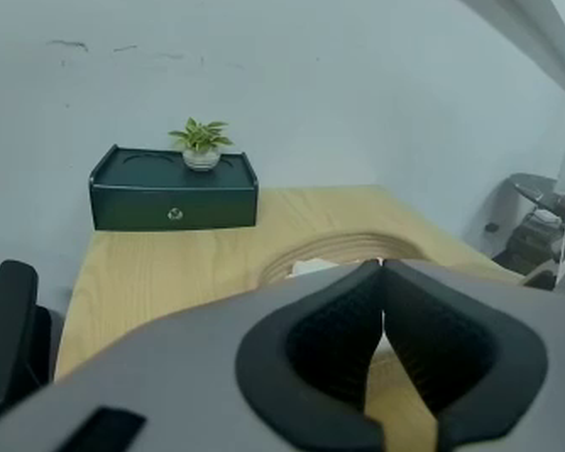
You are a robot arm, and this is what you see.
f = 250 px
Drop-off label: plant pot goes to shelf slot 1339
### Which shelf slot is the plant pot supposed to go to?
The plant pot goes to shelf slot 1339.

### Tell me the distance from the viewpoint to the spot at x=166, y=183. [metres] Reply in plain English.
Roughly 0.388 meters.

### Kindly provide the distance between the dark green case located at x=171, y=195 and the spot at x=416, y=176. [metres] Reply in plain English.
It's about 0.670 meters.

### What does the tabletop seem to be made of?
Light wood or wood laminate

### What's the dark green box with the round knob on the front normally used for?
Storing small items

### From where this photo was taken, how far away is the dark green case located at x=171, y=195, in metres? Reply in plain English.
Maybe 0.383 meters.

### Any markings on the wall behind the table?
Dark scuffs and small specks

